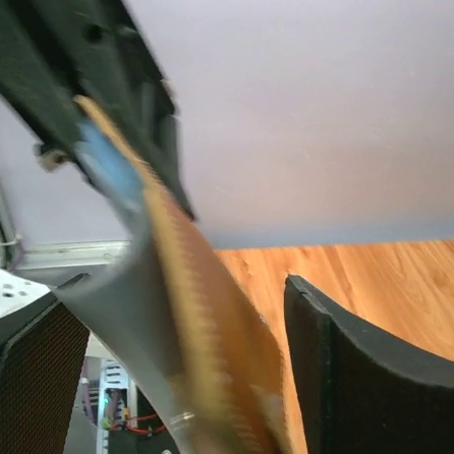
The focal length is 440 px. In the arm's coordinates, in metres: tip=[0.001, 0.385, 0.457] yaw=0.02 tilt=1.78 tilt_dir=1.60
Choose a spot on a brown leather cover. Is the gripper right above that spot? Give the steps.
Brown leather cover: at (218, 371)
Spot straight below the gripper: below the image
Gap right in the image ≈ 0.009 m
Gap up in the image ≈ -0.041 m (as if seen from straight overhead; perspective puts the point's pixel above the landing spot)
Image right, in the arm's axes = (cos(yaw), sin(yaw)) = (cos(0.02), sin(0.02)) = (1.000, 0.020)
Image up, in the arm's axes = (-sin(yaw), cos(yaw)) = (-0.020, 1.000)
Move = gap right × image right + gap up × image up = 0.009 × (1.000, 0.020) + (-0.041) × (-0.020, 1.000) = (0.010, -0.041) m
Goal = tip + move = (0.001, 0.385) + (0.010, -0.041) = (0.011, 0.344) m
Length of the move = √(0.010² + (-0.041)²) = 0.042 m
Lined up (within 0.02 m)? 0.042 ≥ 0.02, so no
